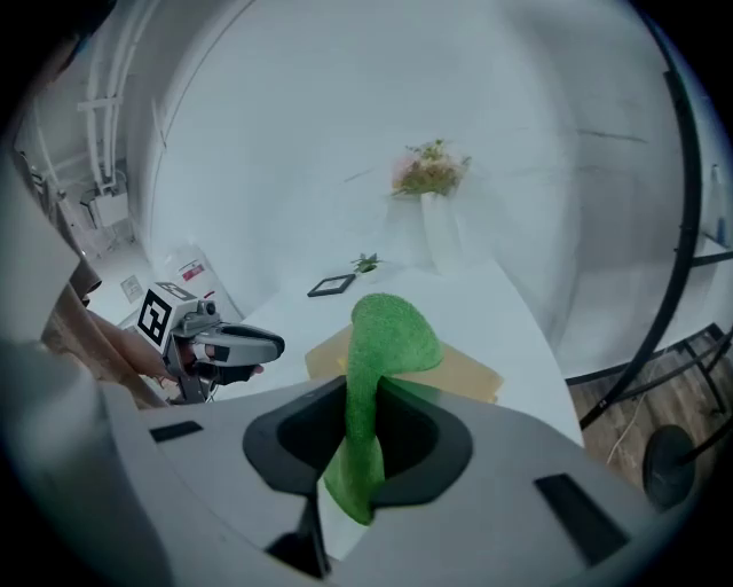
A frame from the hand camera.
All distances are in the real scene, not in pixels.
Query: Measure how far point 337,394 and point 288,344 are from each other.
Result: About 37.7 cm.
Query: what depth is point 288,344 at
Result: I'd say 40.8 cm.
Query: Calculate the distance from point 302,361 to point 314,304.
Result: My estimate is 24.9 cm.
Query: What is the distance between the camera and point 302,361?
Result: It's roughly 33.3 cm from the lens.
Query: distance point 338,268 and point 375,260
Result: My estimate is 20.3 cm.
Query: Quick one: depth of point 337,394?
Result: Around 8.7 cm.
